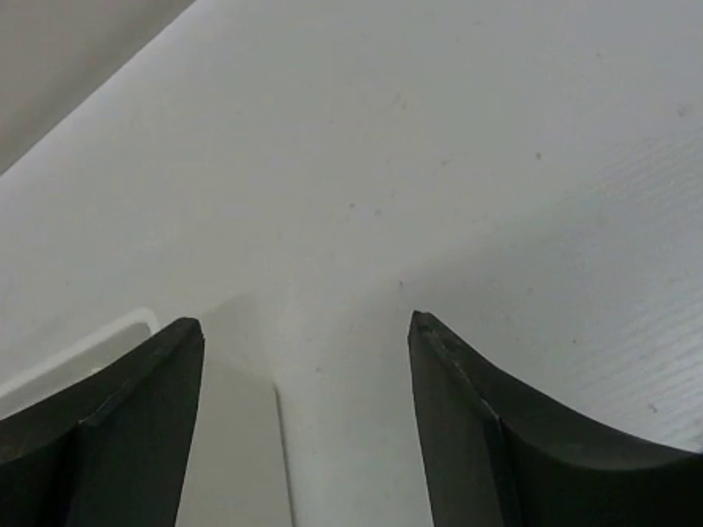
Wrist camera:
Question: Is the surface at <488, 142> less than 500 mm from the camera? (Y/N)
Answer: Y

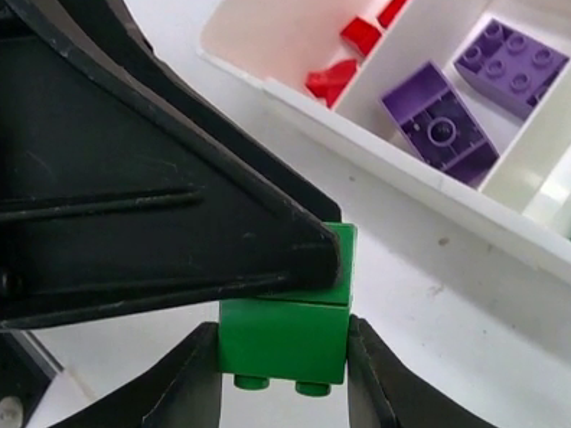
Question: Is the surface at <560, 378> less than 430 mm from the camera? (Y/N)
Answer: Y

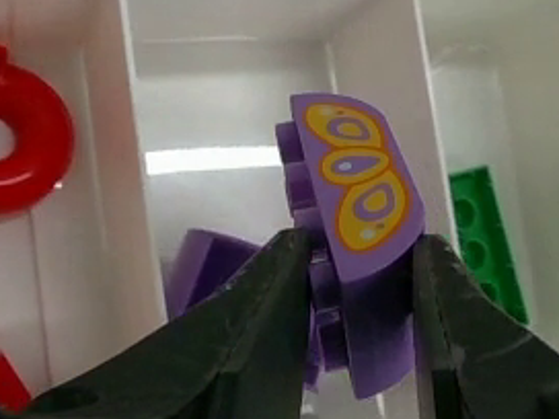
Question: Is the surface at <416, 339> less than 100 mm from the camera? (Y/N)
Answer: N

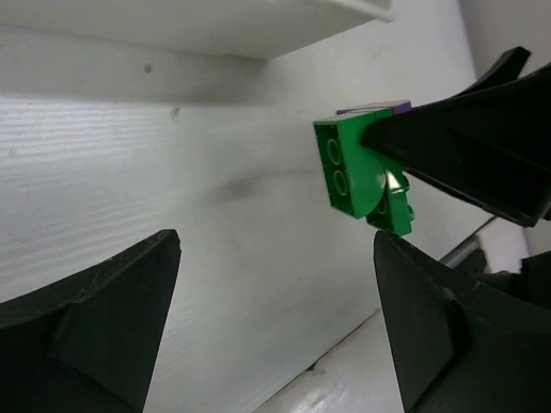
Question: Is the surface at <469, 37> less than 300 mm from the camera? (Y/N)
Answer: N

